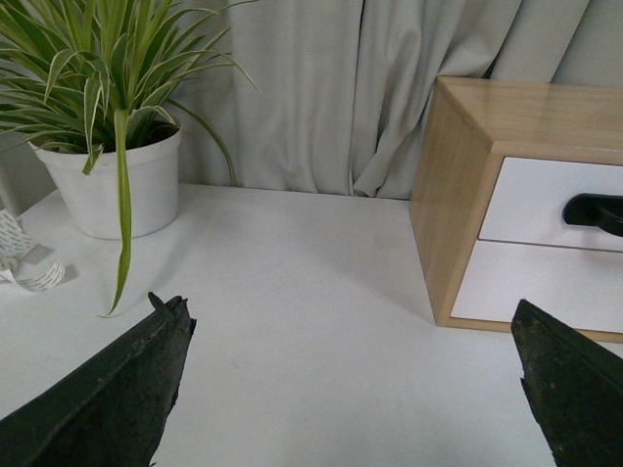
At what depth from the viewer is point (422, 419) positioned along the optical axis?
0.33 metres

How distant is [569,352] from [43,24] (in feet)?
1.69

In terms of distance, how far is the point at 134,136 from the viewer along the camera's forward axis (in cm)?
45.9

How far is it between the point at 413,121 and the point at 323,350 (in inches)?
13.66

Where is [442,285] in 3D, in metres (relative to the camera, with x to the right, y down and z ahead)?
(0.135, 0.054, 0.404)

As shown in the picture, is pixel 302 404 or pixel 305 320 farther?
pixel 305 320

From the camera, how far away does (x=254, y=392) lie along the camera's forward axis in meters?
0.34

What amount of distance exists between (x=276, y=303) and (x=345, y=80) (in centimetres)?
31.0

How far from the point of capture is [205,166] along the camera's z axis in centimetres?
65.8

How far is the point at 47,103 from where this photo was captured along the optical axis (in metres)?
0.41

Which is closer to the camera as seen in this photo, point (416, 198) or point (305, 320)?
point (305, 320)

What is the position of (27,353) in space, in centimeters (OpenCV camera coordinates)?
(-26.4, 11.2, 35.8)

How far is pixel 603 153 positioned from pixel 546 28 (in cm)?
26.9

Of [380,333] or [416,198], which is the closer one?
[380,333]

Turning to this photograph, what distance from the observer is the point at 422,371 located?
0.37 meters

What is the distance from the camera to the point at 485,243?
350mm

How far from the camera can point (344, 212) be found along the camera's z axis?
0.62m

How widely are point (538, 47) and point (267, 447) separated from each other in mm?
548

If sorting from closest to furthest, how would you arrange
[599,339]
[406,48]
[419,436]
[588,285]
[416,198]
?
[419,436]
[588,285]
[599,339]
[406,48]
[416,198]

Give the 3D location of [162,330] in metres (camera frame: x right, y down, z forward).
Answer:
(-0.032, 0.021, 0.083)

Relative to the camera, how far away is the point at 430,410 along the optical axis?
335 millimetres

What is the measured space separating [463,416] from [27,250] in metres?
0.52

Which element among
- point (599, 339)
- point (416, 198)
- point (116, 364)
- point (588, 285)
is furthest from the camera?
point (416, 198)
